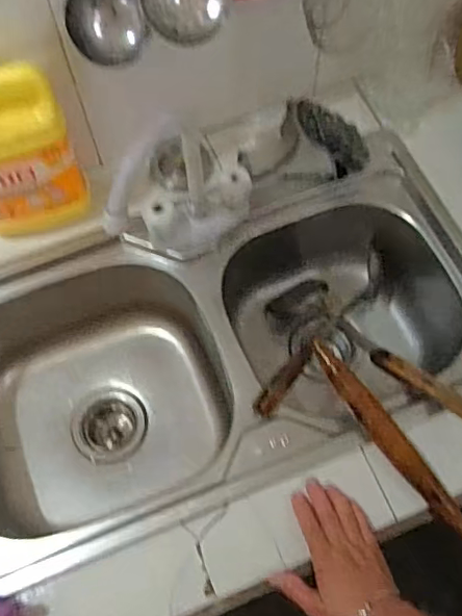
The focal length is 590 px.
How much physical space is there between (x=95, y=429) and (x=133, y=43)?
539 millimetres

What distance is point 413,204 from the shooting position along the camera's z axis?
2.621ft

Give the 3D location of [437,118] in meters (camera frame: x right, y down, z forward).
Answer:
(0.296, -0.268, 0.880)

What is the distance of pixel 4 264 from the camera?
30.55 inches

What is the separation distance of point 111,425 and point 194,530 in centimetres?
31.7

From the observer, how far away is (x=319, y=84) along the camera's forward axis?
2.777 ft

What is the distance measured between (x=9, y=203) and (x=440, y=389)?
554mm

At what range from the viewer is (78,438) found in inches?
33.63

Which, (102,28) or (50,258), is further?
(50,258)

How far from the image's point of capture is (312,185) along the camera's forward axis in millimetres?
827

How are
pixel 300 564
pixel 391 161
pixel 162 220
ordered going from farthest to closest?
pixel 391 161 → pixel 162 220 → pixel 300 564

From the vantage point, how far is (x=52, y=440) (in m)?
0.860

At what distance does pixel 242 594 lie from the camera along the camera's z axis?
0.591m

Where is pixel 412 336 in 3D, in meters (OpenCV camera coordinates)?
(0.261, 0.046, 0.854)

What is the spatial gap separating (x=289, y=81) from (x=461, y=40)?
0.246 metres

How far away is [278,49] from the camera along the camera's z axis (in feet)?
2.626

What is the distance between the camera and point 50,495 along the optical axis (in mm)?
842

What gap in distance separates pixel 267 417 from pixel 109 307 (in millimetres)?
344

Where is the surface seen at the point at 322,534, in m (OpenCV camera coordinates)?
(0.094, 0.238, 0.595)

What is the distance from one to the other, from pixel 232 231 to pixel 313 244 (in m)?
0.180

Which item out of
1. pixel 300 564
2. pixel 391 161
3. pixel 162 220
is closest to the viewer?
pixel 300 564

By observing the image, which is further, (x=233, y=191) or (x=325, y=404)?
(x=325, y=404)

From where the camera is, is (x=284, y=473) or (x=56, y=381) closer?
(x=284, y=473)
